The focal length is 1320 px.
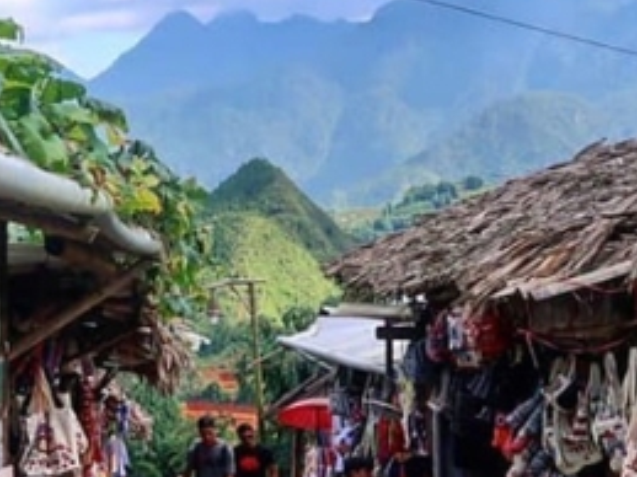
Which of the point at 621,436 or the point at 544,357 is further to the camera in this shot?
the point at 544,357

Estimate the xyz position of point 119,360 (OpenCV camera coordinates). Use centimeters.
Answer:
(-255, 155, 1666)

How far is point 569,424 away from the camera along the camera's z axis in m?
9.48

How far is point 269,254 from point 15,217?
30.5 meters

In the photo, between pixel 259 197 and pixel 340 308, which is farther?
pixel 259 197

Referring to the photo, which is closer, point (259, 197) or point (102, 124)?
point (102, 124)

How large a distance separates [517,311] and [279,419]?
14.2 meters

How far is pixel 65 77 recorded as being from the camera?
28.6ft

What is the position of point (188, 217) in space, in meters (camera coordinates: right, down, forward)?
(-1.14, -0.18, 11.46)

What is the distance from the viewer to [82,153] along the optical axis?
842cm

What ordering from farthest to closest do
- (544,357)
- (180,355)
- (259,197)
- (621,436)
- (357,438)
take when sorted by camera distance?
(259,197), (357,438), (180,355), (544,357), (621,436)

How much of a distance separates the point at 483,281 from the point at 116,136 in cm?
291

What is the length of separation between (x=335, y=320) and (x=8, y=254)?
1431 cm

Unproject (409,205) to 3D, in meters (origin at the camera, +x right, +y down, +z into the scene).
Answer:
(3.99, -1.42, 59.35)

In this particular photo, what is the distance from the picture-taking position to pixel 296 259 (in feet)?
128

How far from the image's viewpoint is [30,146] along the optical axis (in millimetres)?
7175

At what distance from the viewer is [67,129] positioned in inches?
341

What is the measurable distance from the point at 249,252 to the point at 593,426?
2916 cm

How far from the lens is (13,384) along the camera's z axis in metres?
11.0

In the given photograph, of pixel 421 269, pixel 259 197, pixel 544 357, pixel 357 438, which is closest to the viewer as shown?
pixel 544 357

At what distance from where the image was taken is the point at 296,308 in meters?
34.0

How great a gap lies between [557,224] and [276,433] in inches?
648

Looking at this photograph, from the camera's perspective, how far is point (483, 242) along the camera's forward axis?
12.4 meters
